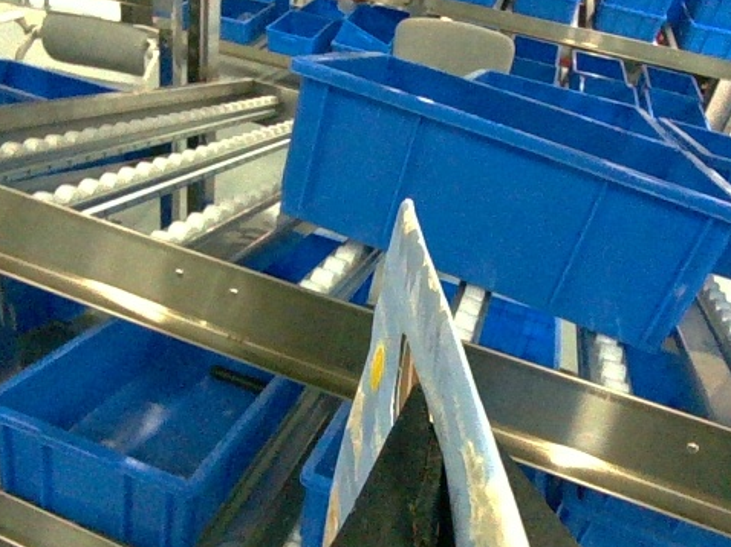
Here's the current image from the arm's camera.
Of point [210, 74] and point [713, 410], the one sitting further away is point [210, 74].
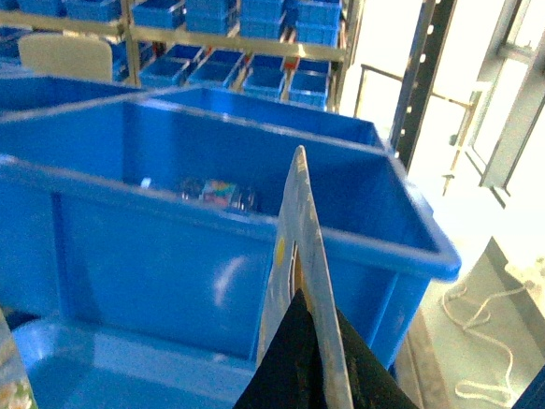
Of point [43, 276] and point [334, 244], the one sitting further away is point [43, 276].
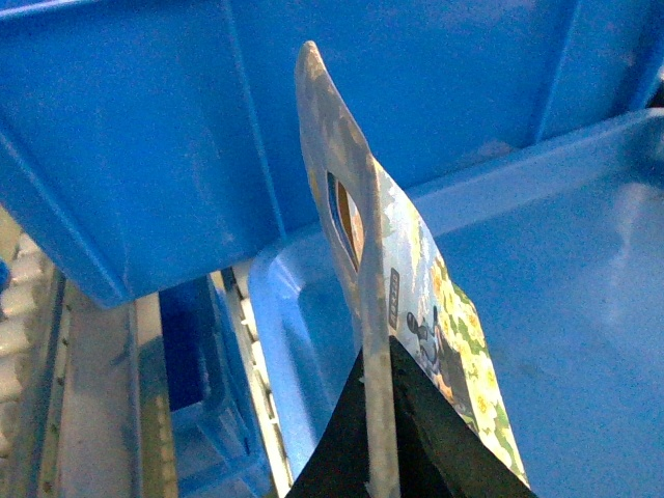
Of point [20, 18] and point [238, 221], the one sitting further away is point [238, 221].
